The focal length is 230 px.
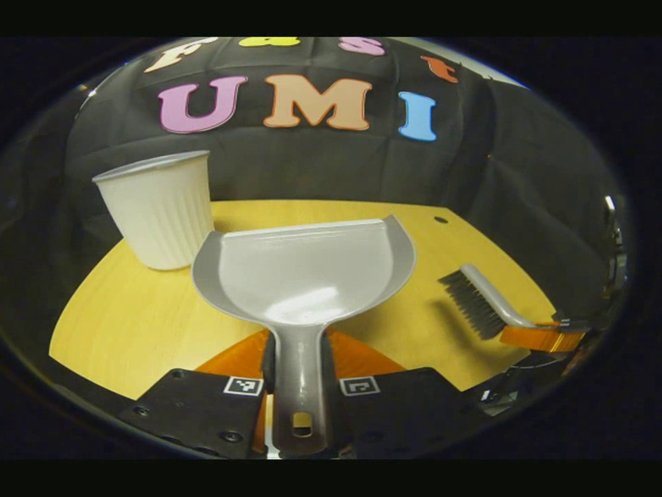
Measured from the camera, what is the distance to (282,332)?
122 mm

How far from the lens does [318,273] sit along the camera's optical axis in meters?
0.182

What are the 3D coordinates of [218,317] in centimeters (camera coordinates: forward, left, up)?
(23.5, 13.7, -9.8)

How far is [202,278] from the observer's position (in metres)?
0.151

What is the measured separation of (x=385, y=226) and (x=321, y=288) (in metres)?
0.092

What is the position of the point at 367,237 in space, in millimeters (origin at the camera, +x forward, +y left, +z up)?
(203, -34, 12)

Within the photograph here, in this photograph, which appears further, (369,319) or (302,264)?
(369,319)

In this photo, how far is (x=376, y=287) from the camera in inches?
6.67

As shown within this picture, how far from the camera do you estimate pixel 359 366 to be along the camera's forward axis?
0.087 m

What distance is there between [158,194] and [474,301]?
391 millimetres

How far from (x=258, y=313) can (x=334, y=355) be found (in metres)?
0.082

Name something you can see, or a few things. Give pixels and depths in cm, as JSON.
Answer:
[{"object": "grey dustpan", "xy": [305, 273], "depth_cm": 18.2}, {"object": "yellow wood-grain desktop", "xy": [136, 324], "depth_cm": 18.6}, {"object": "white ribbed garbage bin", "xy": [158, 206], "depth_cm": 21.7}]

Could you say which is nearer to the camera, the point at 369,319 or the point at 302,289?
the point at 302,289

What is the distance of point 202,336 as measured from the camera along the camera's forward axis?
0.203 meters

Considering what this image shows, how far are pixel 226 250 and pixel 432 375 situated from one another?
197 mm

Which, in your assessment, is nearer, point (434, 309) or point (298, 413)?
point (298, 413)

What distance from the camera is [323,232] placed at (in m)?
0.205

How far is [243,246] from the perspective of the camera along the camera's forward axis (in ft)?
0.642
